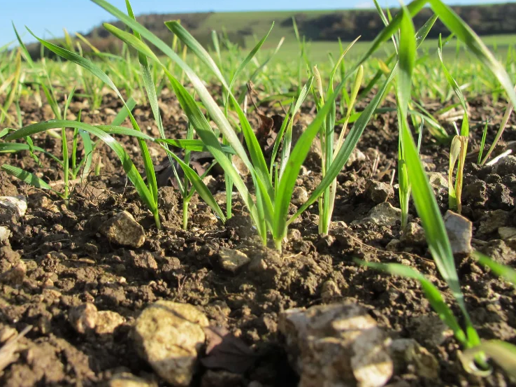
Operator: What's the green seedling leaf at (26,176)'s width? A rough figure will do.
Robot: 6 mm
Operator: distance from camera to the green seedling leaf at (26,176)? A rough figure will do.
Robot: 347 mm
